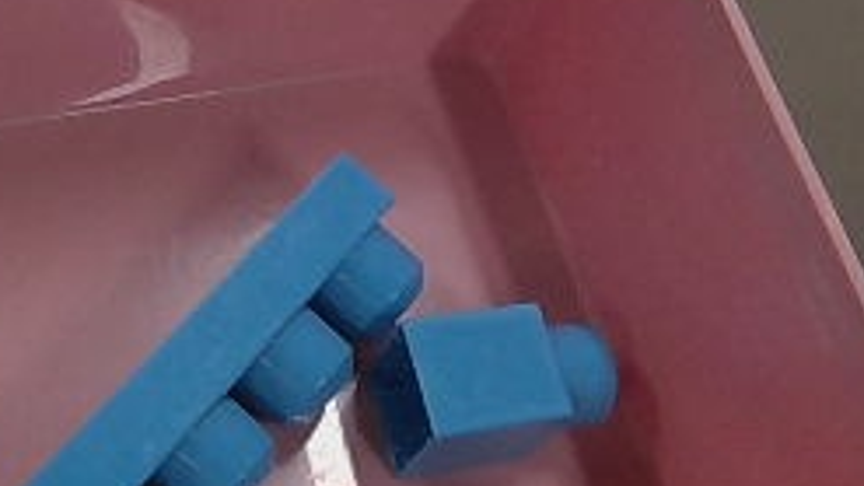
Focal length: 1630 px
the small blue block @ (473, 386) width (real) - 37 millimeters
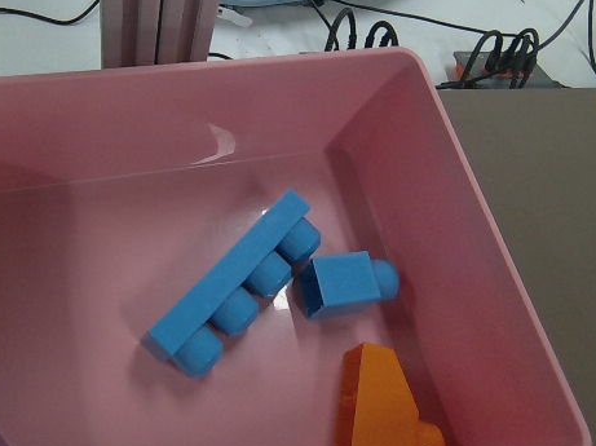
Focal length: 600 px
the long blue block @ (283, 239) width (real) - 34 millimeters
